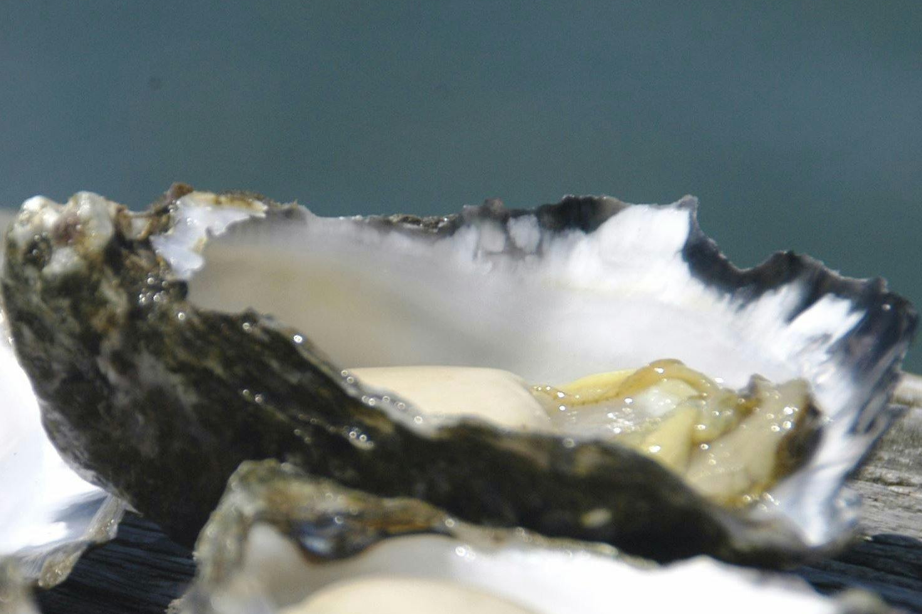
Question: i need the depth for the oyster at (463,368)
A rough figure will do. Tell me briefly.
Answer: The depth at the oyster at (463,368) is 0.22 m.

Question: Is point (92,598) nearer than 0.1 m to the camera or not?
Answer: No.

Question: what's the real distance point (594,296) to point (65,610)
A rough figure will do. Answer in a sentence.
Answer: The segment joining point (594,296) and point (65,610) has a length of 0.06 m.

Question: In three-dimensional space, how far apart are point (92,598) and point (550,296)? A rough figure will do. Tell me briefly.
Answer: Between point (92,598) and point (550,296), the distance is 0.05 m.

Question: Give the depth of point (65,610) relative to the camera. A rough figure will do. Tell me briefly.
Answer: The depth of point (65,610) is 0.21 m.

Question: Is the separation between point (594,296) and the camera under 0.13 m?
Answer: No.

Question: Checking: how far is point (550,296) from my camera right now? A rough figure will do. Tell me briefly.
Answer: Measured from the camera, point (550,296) is 0.22 m away.

